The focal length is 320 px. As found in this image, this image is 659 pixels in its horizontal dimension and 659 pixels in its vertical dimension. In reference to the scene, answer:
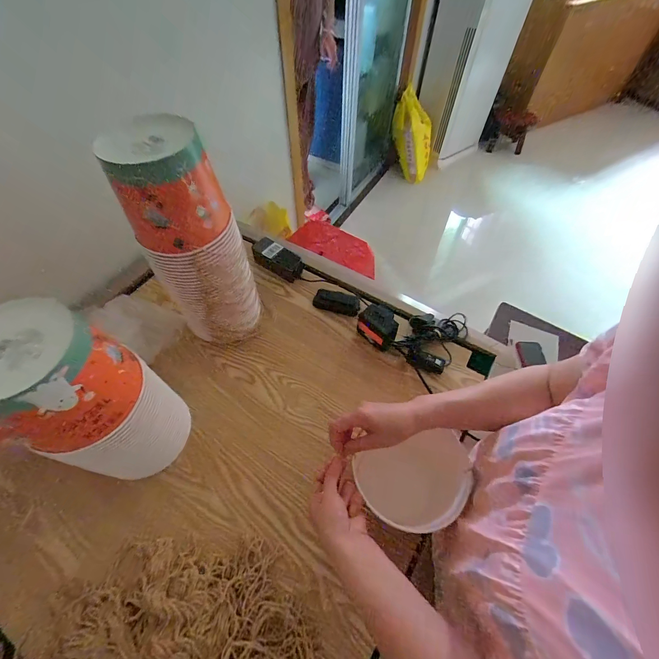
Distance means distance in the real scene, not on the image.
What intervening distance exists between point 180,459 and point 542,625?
55.5 cm

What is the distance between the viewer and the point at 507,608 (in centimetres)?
25.8

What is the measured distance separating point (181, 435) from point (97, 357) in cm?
27.4

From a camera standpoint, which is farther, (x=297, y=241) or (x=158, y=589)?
(x=297, y=241)

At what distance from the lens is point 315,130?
73.36 inches

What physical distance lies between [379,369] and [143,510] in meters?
0.490

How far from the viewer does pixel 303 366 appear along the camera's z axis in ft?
2.252

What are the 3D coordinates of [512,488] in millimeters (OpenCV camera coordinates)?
(190, 165, 336)

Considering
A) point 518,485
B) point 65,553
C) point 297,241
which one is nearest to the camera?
point 518,485

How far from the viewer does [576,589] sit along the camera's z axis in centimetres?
21.9

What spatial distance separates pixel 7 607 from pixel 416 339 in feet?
2.542

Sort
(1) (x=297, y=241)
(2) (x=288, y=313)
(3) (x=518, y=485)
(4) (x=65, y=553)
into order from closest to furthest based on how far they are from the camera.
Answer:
(3) (x=518, y=485) < (4) (x=65, y=553) < (2) (x=288, y=313) < (1) (x=297, y=241)

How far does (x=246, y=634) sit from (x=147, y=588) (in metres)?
0.151

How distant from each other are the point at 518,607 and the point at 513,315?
111.0 centimetres

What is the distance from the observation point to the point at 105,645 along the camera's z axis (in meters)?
0.420

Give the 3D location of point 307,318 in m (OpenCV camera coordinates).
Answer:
(-0.050, -0.027, 0.754)

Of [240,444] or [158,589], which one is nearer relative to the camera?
[158,589]

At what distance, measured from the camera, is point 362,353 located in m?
0.699

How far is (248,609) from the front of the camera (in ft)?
1.467

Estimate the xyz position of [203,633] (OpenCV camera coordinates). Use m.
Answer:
(-0.162, 0.392, 0.418)

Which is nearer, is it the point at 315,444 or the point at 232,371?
the point at 315,444

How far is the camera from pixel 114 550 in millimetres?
505

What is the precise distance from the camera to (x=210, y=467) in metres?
0.579
